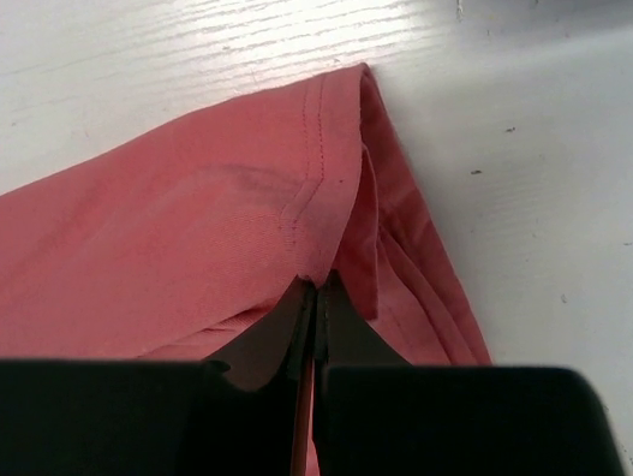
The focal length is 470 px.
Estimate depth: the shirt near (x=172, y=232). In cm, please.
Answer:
21.6 cm
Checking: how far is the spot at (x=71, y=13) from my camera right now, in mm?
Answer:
206 mm
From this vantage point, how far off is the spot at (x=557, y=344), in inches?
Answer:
8.7 in
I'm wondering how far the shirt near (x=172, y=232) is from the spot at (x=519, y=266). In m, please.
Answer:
0.159 m
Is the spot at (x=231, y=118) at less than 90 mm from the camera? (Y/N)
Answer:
N
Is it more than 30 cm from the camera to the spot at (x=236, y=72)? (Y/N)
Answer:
N
